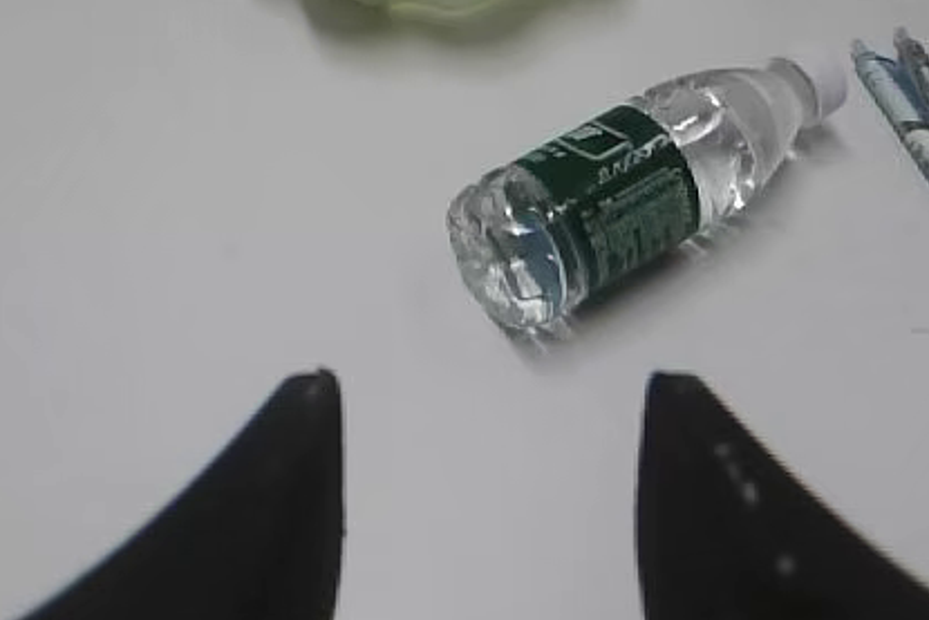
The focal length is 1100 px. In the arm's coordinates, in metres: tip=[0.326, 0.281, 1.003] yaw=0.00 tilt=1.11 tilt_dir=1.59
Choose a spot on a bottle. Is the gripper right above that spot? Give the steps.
Bottle: pixel (556, 224)
Going straight down, the gripper lands: below the picture
Error right in the picture ≈ 0.022 m
Error up in the picture ≈ 0.176 m
Picture right, in the arm's axes = (cos(yaw), sin(yaw)) = (cos(0.00), sin(0.00)) = (1.000, 0.000)
Picture up, in the arm's axes = (-sin(yaw), cos(yaw)) = (0.000, 1.000)
Move = error right * picture right + error up * picture up = 0.022 * (1.000, 0.000) + 0.176 * (0.000, 1.000) = (0.022, 0.176) m
Goal = tip + move = (0.326, 0.281) + (0.022, 0.176) = (0.348, 0.457) m
Distance to move = sqrt(0.022^2 + 0.176^2) = 0.177 m
Lined up (within 0.02 m)? 0.177 >= 0.02, so no
